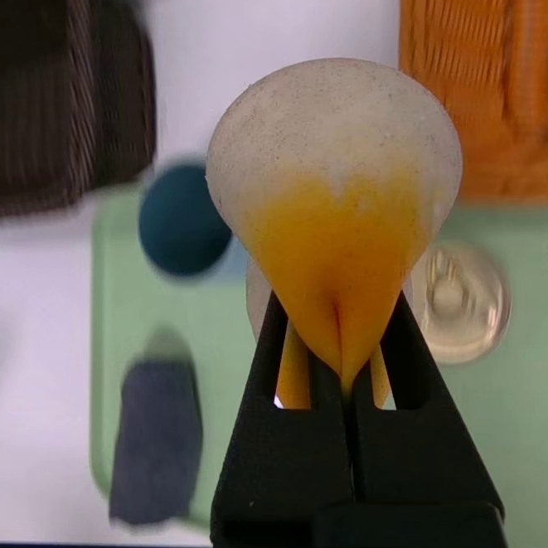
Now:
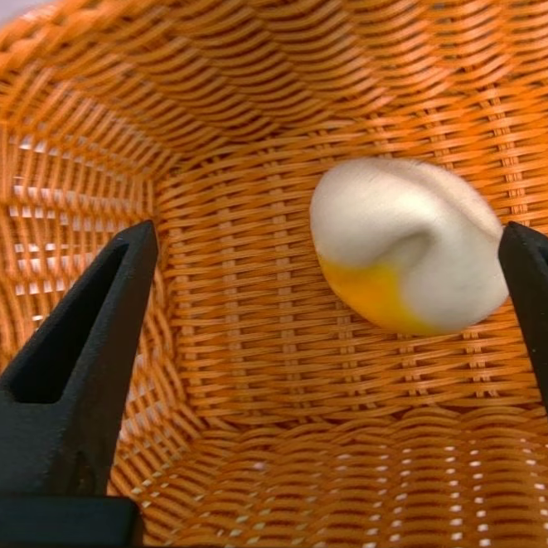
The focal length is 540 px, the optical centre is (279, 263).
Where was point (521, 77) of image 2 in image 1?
out of view
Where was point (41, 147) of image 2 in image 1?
out of view
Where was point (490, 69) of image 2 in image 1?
out of view
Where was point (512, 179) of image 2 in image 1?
out of view
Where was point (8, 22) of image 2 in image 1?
out of view
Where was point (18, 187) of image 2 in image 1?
out of view
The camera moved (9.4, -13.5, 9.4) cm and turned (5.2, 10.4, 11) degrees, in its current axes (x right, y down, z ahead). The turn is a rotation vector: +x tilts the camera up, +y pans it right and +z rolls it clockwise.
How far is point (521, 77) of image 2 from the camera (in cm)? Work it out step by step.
Match in image 1: out of view, so can't triangulate
Depth by eye ≈ 19.8 cm
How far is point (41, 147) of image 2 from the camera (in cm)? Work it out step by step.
Match in image 1: out of view, so can't triangulate
Depth by eye ≈ 19.9 cm
